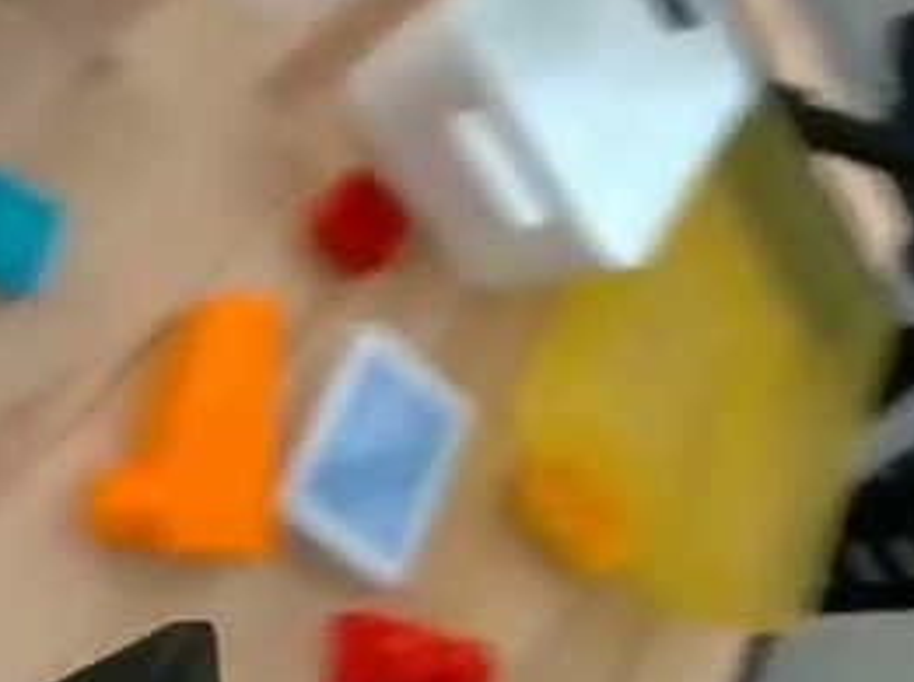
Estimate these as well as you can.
| breadth of the red block near [358, 222] | 4.0 cm. |
| 3D distance between the blue block near [1, 225] and the red block near [358, 222] | 14.8 cm. |
| depth at the blue block near [1, 225] | 35.4 cm. |
| the red block near [358, 222] distance from viewpoint | 46.1 cm. |
